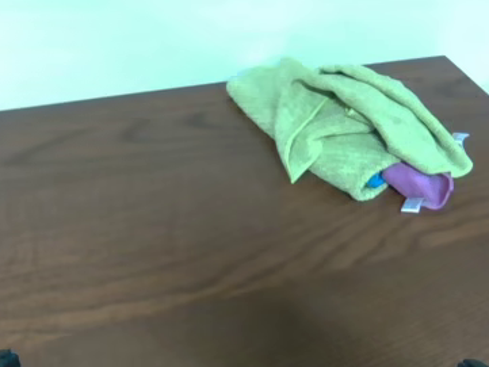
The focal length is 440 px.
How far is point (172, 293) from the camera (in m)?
0.422
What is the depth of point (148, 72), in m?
0.632
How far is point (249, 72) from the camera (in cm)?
64.4
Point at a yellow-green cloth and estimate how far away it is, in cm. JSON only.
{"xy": [347, 122], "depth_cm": 49.8}
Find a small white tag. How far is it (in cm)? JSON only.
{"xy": [413, 203], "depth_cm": 49.3}
